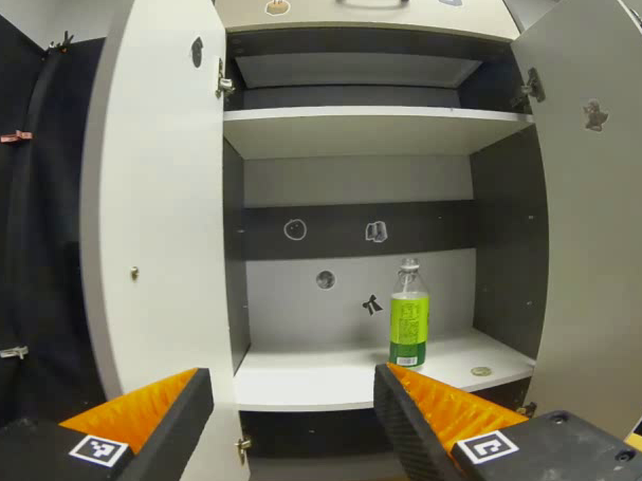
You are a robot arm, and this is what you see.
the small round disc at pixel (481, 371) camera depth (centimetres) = 48
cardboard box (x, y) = not visible
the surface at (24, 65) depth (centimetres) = 61
